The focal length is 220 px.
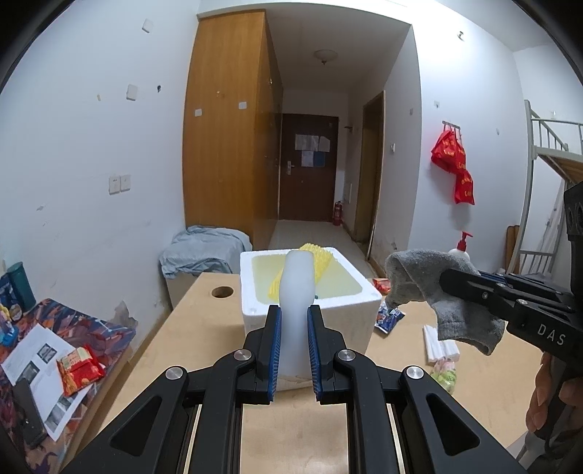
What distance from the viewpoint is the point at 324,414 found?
0.260 metres

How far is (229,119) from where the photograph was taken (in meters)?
1.415

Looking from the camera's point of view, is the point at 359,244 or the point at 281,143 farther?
the point at 281,143

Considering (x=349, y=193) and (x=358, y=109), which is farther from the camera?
(x=349, y=193)

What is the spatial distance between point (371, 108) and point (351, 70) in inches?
28.25

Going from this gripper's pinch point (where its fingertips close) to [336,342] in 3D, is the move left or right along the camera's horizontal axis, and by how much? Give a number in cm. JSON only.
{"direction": "right", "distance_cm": 1.9}

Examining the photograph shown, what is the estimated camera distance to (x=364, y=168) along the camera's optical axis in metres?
2.823

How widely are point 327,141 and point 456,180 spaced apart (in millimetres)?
2807

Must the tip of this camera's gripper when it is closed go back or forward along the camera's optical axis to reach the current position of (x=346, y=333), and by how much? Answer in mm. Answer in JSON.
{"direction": "forward", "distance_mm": 141}

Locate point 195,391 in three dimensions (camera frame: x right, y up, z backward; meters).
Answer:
(-0.035, -0.049, -0.064)

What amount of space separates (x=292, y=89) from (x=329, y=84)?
732 millimetres

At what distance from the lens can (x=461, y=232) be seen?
1.591 m

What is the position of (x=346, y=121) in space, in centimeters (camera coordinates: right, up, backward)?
(98.5, 242.6, -353.6)

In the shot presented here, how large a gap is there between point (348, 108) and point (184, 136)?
3143 mm

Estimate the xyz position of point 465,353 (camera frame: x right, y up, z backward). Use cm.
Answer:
(36.4, -21.0, -33.3)

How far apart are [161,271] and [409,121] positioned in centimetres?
227.7

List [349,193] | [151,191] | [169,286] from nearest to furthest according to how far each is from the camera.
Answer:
[151,191] < [169,286] < [349,193]

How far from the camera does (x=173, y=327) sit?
411mm

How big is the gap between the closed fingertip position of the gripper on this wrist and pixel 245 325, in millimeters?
126

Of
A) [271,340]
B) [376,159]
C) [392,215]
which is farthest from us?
[376,159]

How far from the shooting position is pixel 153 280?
4.171 feet

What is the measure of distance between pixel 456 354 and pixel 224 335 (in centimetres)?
44.9

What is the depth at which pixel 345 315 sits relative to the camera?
0.846 feet

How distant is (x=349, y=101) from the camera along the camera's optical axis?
3.316m

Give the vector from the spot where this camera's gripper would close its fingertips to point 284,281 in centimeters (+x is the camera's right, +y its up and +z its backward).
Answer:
(-0.5, 1.7, -1.1)

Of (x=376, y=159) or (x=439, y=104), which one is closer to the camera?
(x=439, y=104)

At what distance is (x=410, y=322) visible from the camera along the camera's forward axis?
451 mm
